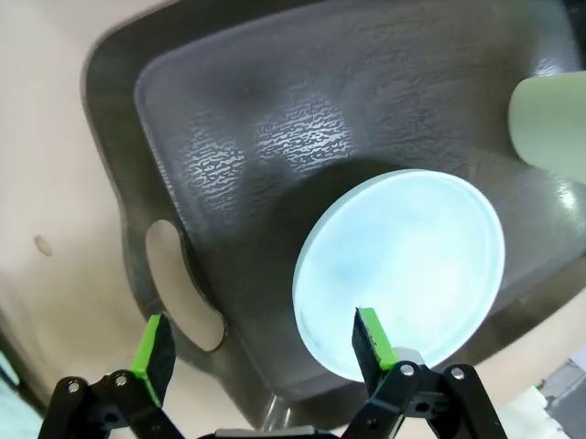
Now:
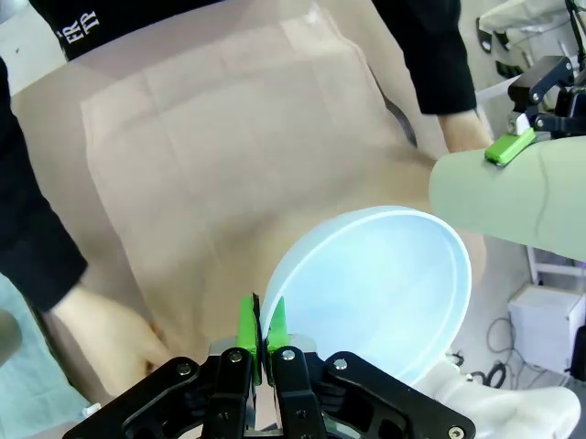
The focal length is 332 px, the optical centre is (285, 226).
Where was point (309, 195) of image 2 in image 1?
[506, 195]
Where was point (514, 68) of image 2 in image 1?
out of view
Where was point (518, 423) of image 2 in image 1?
out of view
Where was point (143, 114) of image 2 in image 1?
out of view
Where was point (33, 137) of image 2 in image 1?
out of view
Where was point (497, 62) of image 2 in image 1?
out of view
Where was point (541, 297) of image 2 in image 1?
out of view
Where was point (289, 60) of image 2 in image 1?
out of view
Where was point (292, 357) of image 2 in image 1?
on the gripper
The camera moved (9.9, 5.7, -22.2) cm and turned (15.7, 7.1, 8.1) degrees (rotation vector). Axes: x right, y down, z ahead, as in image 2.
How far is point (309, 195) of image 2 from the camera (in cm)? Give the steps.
Match in image 1: (506, 195)
Lens distortion: too large to triangulate
Depth by eye: about 44.0 cm
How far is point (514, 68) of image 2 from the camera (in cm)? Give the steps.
Match in image 1: out of view, so can't triangulate
Depth by eye: about 178.5 cm
